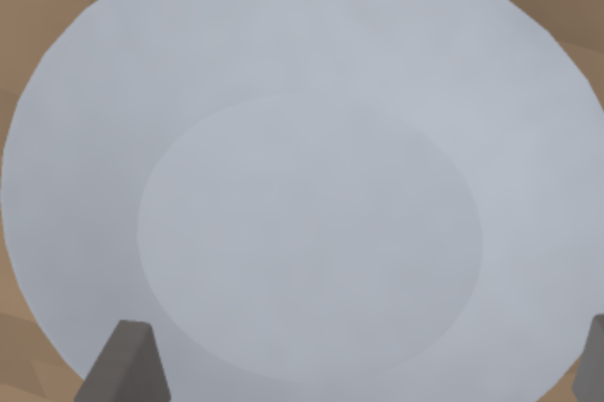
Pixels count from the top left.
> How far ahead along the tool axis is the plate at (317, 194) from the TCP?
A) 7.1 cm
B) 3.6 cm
A)
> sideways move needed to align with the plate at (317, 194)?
1.5 cm left
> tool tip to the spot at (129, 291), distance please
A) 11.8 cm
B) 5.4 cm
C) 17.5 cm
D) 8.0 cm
A)
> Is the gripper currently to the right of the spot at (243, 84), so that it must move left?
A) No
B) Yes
B)
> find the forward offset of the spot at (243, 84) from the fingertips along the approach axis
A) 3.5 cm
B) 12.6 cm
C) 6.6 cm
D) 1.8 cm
C)
